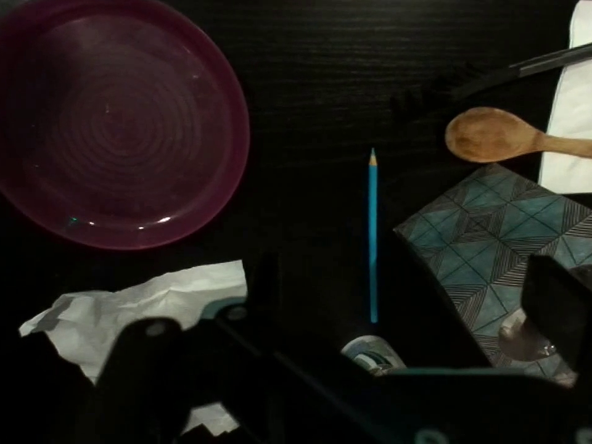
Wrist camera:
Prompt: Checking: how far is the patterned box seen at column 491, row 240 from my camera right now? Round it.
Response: Along the camera's viewing axis, the patterned box seen at column 491, row 240 is 32 cm out.

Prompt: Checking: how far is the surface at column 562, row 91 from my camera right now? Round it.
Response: Along the camera's viewing axis, the surface at column 562, row 91 is 38 cm out.

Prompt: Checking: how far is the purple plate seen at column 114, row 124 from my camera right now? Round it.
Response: Along the camera's viewing axis, the purple plate seen at column 114, row 124 is 35 cm out.

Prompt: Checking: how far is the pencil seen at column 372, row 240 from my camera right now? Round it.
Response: Along the camera's viewing axis, the pencil seen at column 372, row 240 is 41 cm out.

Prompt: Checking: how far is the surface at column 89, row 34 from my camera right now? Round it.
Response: Along the camera's viewing axis, the surface at column 89, row 34 is 32 cm out.

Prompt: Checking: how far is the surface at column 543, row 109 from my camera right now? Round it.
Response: Along the camera's viewing axis, the surface at column 543, row 109 is 39 cm out.

